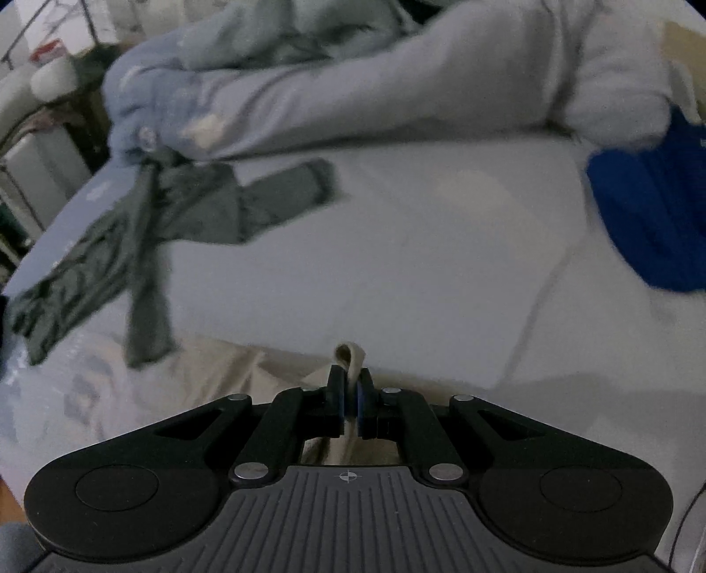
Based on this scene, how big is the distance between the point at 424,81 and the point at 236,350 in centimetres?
45.4

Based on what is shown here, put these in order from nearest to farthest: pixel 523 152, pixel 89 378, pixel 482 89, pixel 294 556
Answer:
pixel 294 556, pixel 89 378, pixel 482 89, pixel 523 152

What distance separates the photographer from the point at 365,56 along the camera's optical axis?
18.06 inches

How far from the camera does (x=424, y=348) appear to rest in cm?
32.8

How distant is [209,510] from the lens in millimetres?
42

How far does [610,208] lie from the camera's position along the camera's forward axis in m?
0.37

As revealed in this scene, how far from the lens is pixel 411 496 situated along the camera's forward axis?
4.9cm

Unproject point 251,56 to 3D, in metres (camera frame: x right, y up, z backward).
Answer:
(-0.195, 0.482, -0.519)

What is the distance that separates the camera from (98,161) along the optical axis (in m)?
1.02

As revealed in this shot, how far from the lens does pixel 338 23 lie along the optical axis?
0.42 meters

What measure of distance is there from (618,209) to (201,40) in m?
0.82

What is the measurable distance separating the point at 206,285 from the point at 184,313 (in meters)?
0.05

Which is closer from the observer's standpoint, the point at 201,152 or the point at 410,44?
the point at 410,44

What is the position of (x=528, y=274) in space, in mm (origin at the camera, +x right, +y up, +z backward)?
(215, 27, -359)

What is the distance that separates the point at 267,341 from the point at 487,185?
387 millimetres

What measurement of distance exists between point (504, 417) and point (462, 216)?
398 mm

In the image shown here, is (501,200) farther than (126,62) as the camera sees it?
No

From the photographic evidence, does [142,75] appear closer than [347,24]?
No

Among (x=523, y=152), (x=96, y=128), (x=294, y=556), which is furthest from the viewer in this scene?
(x=96, y=128)

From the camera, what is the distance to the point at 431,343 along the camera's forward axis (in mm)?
330

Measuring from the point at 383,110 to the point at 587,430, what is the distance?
1.663ft

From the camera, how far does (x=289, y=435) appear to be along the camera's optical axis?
0.07 m

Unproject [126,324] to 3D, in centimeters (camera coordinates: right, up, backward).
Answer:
(-31.9, -3.9, -40.1)
